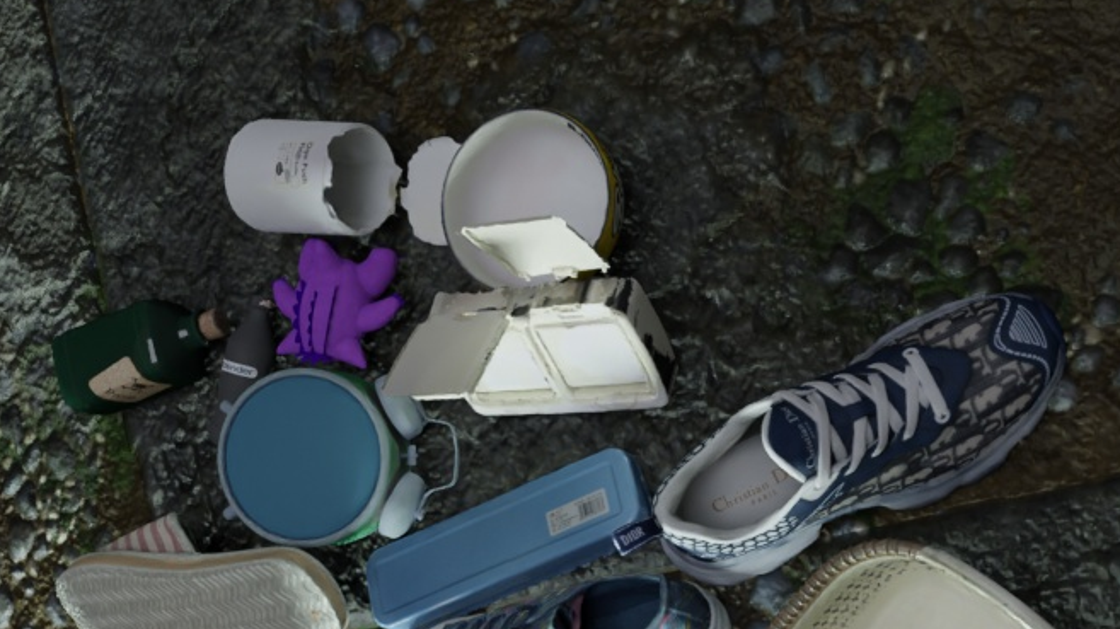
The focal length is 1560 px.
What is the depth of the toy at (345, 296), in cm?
107.2
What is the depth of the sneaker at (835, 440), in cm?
89.3
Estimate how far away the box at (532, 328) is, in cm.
94.7
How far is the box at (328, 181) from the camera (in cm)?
105.6
